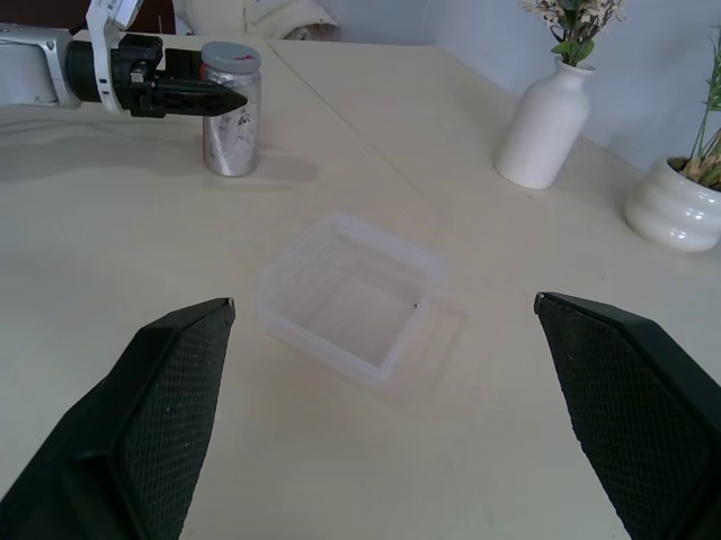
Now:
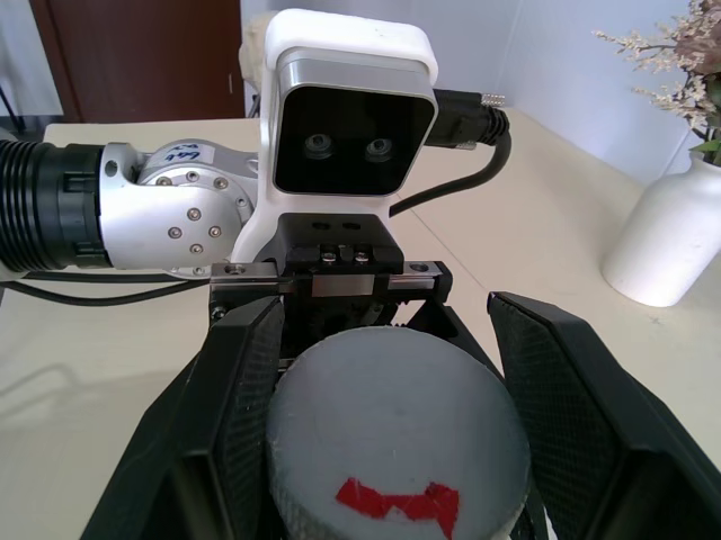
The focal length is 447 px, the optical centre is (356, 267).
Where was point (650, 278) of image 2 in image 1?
[527, 163]
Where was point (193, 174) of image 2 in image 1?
out of view
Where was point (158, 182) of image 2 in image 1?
out of view
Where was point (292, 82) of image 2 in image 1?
out of view
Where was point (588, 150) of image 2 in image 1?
[497, 83]
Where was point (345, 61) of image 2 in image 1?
out of view
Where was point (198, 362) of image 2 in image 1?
on the gripper
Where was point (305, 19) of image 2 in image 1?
out of view
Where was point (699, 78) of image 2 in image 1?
out of view
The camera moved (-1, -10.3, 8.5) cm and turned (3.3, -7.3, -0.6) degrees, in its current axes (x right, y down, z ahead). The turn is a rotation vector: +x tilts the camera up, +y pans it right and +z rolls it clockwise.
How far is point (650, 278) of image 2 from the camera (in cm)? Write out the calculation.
Match in image 1: (527, 163)
Lens distortion: small
Without the rotation = (527, 163) rotated by (-3.3, 7.3, 0.6) degrees = (594, 187)
Parallax in y = 187 − 278 = -91 px
Pixels from centre = 187 − 267 = -80 px
Depth = (focal length × move down − pixels from centre × move ahead) ÷ parallax = (447 × (-10.3) − (-80) × 8.5) ÷ (-91) = (-4604.1 − (-680)) ÷ (-91) = -3924.1 ÷ (-91) = 43.1 cm
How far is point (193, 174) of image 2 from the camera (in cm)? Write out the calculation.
Match in image 1: out of view, so can't triangulate
Depth by eye ≈ 18.3 cm
